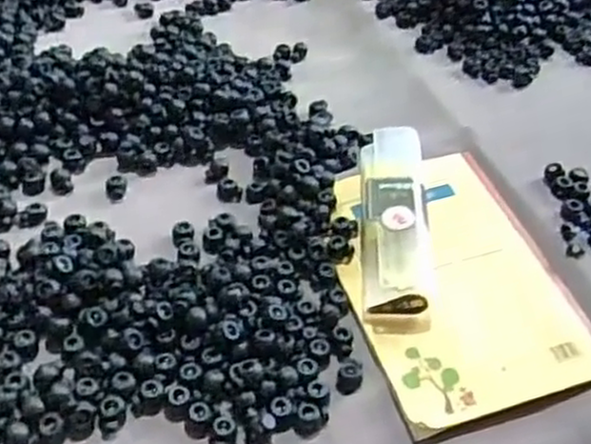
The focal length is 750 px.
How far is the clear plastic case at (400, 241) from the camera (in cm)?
51.6
